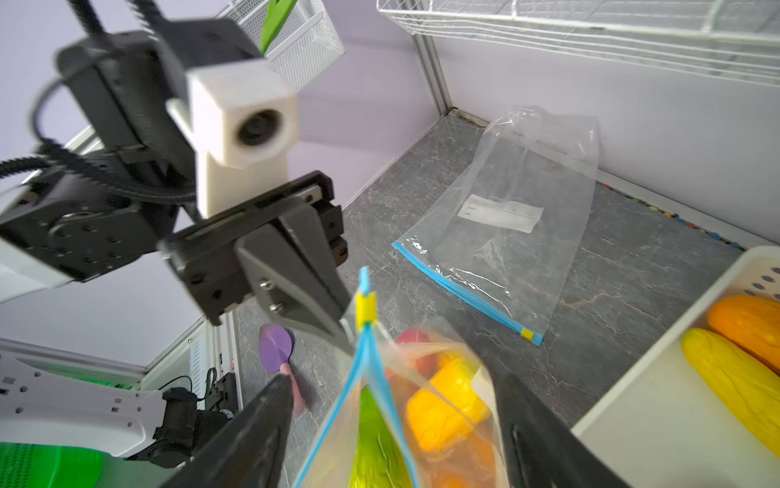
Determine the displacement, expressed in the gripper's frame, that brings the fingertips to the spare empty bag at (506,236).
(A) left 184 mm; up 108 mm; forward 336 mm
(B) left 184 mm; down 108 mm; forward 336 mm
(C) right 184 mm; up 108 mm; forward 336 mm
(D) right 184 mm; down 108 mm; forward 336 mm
(D)
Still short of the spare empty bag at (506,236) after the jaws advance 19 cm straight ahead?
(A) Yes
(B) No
(A)
